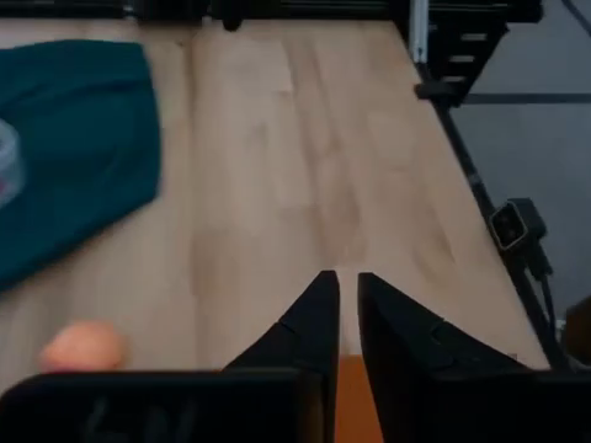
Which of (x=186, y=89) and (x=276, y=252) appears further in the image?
(x=186, y=89)

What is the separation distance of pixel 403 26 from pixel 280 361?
0.733 m

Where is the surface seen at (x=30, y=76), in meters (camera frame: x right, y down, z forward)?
(-0.343, -0.187, 0.529)

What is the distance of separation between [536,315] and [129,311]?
16.61 inches

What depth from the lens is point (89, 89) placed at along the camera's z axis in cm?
52.5

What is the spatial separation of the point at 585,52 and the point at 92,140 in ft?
8.789

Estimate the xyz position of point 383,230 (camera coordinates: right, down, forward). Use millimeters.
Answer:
(103, 11, 461)

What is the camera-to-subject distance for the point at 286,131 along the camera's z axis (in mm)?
529

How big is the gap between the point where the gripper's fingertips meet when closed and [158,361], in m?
0.311

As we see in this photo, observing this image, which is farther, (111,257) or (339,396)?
(111,257)

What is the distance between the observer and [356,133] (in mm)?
538

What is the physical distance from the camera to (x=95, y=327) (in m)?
0.349

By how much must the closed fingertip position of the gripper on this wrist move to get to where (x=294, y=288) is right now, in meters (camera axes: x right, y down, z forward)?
(-0.015, 0.050, 0.306)

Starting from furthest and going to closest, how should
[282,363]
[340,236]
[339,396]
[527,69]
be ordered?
[527,69] > [340,236] > [339,396] > [282,363]

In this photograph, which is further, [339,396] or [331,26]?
[331,26]

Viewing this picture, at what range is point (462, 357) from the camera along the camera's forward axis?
0.199 ft

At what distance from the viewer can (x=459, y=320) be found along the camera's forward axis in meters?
0.412

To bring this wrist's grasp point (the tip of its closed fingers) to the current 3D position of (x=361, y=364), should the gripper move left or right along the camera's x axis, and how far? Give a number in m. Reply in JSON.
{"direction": "right", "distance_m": 0.047}

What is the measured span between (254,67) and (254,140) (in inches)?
5.75

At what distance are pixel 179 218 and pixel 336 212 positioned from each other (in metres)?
0.178

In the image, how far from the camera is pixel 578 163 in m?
1.719

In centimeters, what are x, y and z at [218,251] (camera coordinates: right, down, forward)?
(-8.1, 3.2, 42.8)

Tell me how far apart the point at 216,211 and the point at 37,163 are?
20.6 cm

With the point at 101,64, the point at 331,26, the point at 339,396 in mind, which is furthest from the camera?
the point at 331,26

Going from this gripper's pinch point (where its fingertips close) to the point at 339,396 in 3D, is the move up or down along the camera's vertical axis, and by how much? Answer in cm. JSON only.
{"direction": "down", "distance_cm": 13.8}

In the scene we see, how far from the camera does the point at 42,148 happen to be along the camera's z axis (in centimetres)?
46.8

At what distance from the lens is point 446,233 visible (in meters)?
0.467
